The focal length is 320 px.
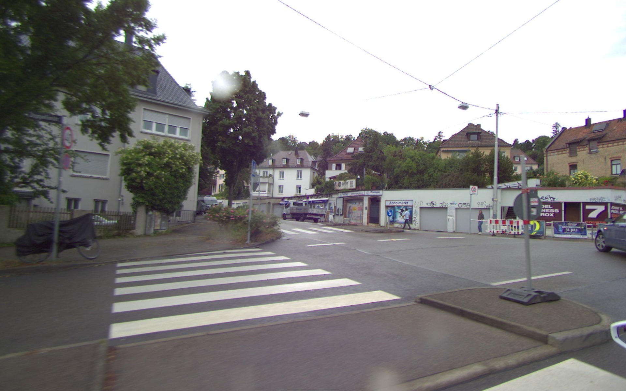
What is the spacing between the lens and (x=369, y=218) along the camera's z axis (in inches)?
1274

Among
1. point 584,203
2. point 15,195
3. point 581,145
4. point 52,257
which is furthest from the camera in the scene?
point 581,145

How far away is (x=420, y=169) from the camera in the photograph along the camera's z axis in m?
36.2

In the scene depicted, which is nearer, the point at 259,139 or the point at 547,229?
the point at 547,229

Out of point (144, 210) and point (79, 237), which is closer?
point (79, 237)

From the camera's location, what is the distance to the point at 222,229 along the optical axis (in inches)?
532

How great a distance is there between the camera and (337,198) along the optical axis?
36.0 metres

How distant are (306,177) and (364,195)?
34737mm

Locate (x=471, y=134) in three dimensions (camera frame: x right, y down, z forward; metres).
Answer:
(23.38, -9.09, 48.12)

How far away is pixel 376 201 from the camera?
110ft

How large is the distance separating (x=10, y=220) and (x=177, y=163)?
681cm

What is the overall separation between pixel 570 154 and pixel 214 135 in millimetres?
47765

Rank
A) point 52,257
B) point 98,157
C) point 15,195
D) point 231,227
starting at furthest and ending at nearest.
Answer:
1. point 98,157
2. point 15,195
3. point 231,227
4. point 52,257

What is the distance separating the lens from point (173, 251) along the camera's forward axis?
928 centimetres

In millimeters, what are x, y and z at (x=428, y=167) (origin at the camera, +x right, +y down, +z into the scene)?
(11941, -3023, 33771)

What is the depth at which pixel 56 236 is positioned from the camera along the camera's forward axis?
8.15 m

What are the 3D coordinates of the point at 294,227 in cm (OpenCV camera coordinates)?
(-129, 172, 1947)

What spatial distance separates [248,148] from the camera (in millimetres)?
29376

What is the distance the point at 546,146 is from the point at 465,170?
2680 centimetres

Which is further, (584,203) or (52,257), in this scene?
(584,203)

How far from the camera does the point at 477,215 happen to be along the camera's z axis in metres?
22.9

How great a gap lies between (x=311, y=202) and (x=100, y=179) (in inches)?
963

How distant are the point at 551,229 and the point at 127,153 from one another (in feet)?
78.7
